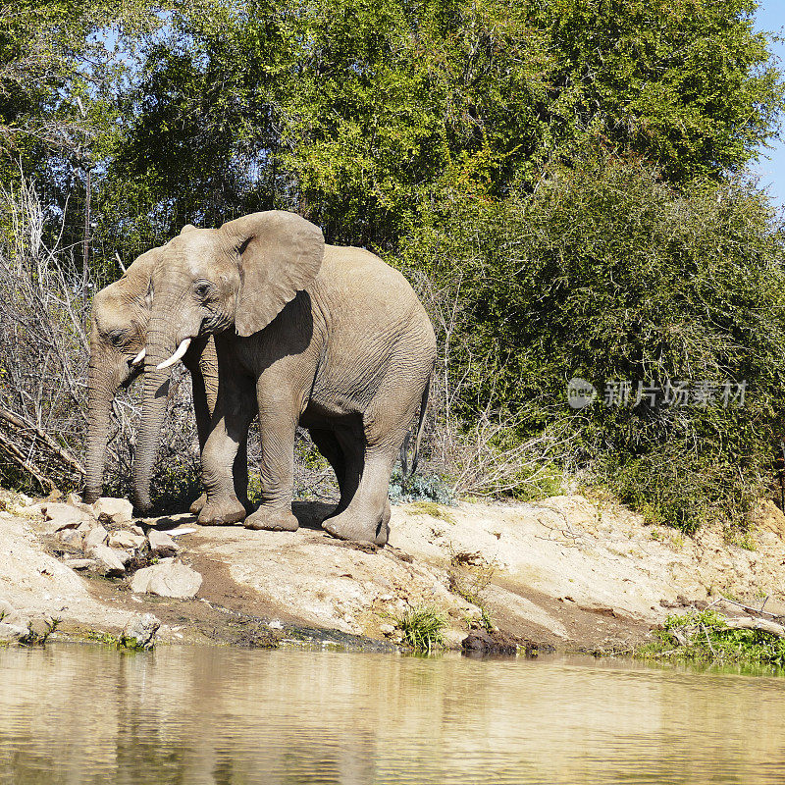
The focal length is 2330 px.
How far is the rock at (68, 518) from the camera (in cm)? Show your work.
Edge pixels: (45, 518), (88, 518)
Actual span: about 34.9 cm
Span in pixels = 88 - 45 = 43 px
Depth = focal length * actual span / span in pixels = 2330 * 34.9 / 43 = 1891.1 cm
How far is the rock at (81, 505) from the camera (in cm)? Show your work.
Edge pixels: (67, 496), (93, 510)
Actual span: about 26.0 cm
Span in pixels = sqrt((93 - 67)^2 + (510 - 496)^2) = 30 px
Depth = focal length * actual span / span in pixels = 2330 * 26.0 / 30 = 2019.3 cm
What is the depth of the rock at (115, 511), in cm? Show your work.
Edge pixels: (92, 509), (132, 512)
Actual span: about 33.4 cm
Span in pixels = sqrt((132 - 92)^2 + (512 - 509)^2) = 40 px
Depth = focal length * actual span / span in pixels = 2330 * 33.4 / 40 = 1945.5 cm
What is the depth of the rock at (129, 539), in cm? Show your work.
Edge pixels: (108, 537), (145, 541)
Actual span: about 29.3 cm
Span in pixels = sqrt((145 - 108)^2 + (541 - 537)^2) = 37 px
Depth = focal length * actual span / span in pixels = 2330 * 29.3 / 37 = 1845.1 cm
